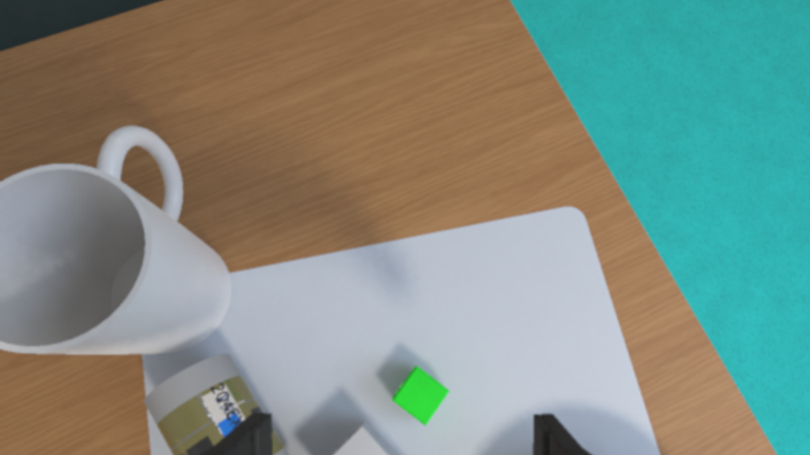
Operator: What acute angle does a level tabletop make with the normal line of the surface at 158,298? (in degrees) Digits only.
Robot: 1
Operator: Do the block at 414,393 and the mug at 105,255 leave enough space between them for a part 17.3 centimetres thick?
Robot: nope
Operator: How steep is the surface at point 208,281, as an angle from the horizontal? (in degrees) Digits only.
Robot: 88
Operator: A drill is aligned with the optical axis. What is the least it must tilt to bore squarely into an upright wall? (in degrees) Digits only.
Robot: 72
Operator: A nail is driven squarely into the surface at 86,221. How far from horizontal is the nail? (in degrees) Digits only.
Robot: 2
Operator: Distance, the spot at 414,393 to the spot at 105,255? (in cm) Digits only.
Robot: 20.3
